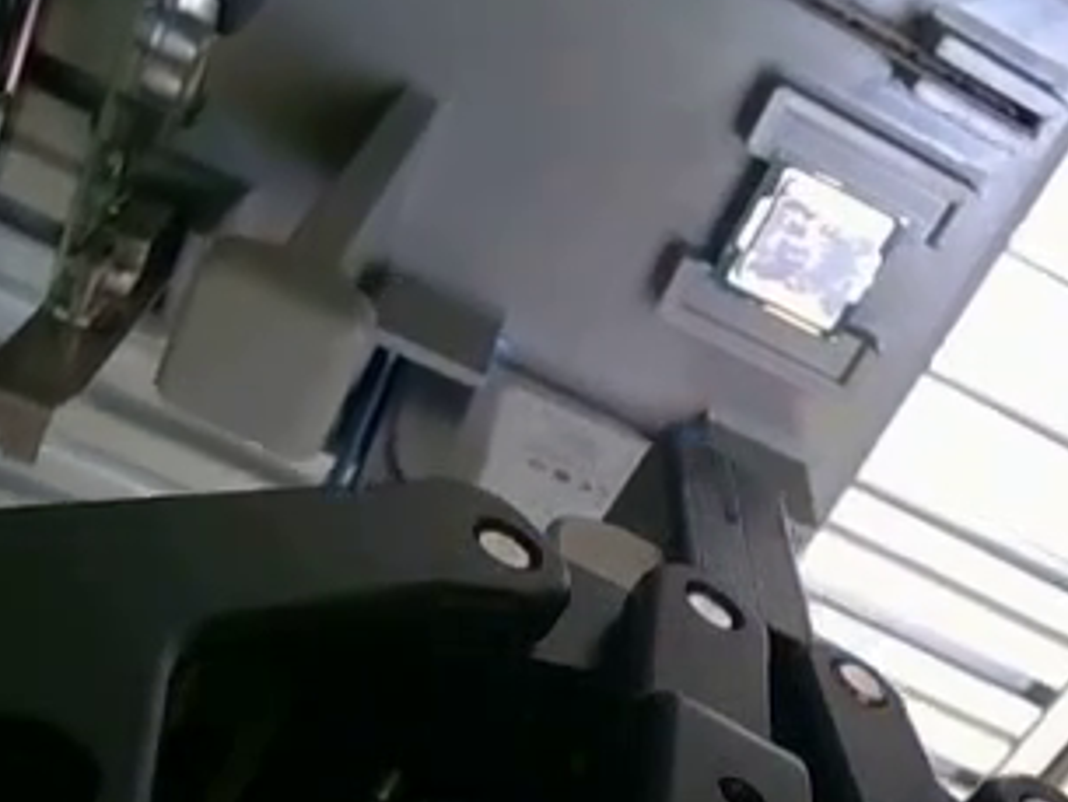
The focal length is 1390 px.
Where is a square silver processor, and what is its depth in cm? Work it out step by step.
Location: (807, 253)
Edge pixels: (776, 313), (842, 186)
Size in pixels = sqrt((842 - 776)**2 + (313 - 186)**2) = 143 px
Real size ~ 3.5 cm
Depth = focal length * real size / size in pixels = 1390 * 3.5 / 143 = 34.0 cm
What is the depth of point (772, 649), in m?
0.127
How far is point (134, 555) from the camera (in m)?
0.088
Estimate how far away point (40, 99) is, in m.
0.344
